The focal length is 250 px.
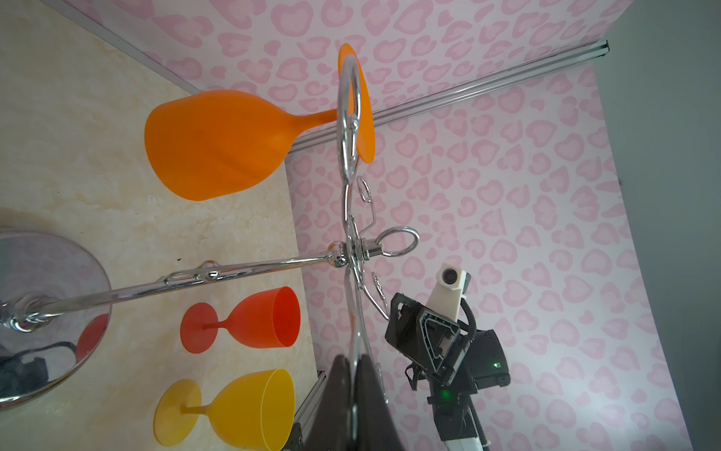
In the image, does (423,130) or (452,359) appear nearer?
(452,359)

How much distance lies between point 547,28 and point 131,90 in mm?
861

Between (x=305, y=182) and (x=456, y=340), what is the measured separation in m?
0.69

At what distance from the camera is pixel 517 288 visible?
0.73 meters

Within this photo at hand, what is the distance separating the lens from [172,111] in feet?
0.71

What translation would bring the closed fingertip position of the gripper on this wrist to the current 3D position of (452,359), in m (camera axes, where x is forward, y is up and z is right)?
(0.226, -0.109, 0.130)

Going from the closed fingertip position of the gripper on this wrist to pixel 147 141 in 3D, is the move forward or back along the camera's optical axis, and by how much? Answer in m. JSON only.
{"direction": "forward", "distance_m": 0.129}

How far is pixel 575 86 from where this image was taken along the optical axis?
70.0 cm

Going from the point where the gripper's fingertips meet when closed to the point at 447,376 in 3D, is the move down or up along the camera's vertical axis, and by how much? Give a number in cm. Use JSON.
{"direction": "down", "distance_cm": 12.7}

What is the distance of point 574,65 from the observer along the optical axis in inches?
27.51

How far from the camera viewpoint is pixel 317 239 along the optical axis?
2.881ft

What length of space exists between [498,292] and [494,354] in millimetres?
437

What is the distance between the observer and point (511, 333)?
0.73m

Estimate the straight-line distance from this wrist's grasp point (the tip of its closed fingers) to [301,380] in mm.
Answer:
708

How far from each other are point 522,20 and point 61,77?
813mm

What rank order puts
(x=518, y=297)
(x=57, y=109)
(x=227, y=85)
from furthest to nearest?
(x=518, y=297)
(x=227, y=85)
(x=57, y=109)

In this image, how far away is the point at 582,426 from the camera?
68.0 centimetres

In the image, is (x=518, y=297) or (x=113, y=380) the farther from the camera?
(x=518, y=297)

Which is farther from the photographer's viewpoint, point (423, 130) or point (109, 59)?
point (423, 130)

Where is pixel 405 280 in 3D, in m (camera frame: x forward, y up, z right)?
(0.809, -0.164, 0.175)

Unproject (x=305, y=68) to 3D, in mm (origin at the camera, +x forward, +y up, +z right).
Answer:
(557, 324, -99)

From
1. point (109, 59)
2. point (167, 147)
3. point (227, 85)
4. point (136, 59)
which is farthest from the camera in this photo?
point (227, 85)

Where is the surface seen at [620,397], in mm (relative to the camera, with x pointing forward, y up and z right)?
(665, -422, 712)

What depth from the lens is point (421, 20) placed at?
0.50 m

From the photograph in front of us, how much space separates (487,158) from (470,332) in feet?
1.86

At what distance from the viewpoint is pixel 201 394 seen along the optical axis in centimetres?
40.6

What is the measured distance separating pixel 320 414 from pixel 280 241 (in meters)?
0.69
